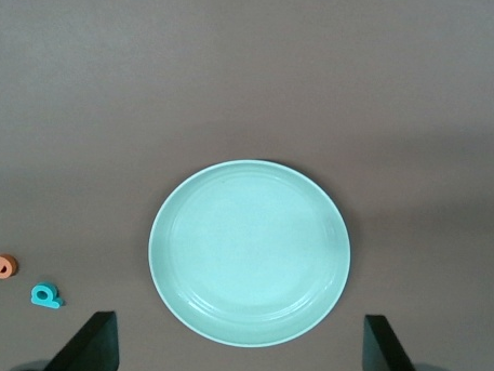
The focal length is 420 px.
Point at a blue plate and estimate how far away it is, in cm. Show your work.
Pixel: (251, 251)
Endpoints: (149, 253), (349, 253)
Span in the image = 349 - 149 = 200 px
Actual span ~ 19.8 cm
Depth = focal length * actual span / span in the image = 420 * 19.8 / 200 = 41.6 cm
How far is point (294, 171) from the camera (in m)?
0.391
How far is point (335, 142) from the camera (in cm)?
41.0
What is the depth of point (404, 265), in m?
0.435
